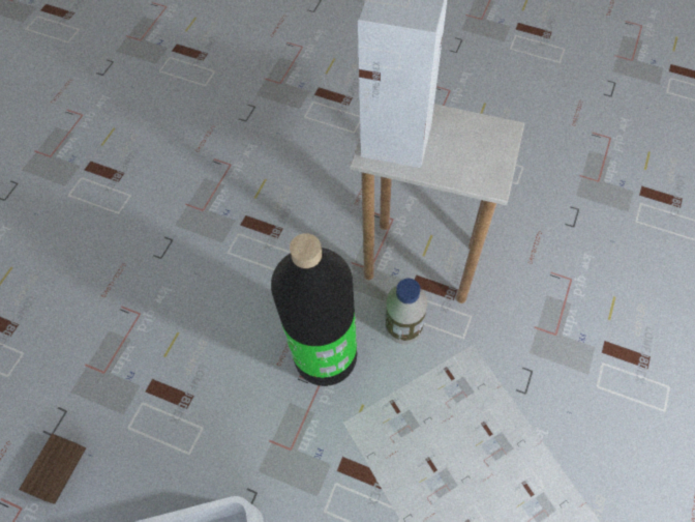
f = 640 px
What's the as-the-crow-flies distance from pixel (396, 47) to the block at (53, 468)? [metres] About 0.653 m.
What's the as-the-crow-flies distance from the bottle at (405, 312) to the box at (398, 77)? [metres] About 0.329 m.
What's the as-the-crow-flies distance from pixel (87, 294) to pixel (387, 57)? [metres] About 0.610 m.
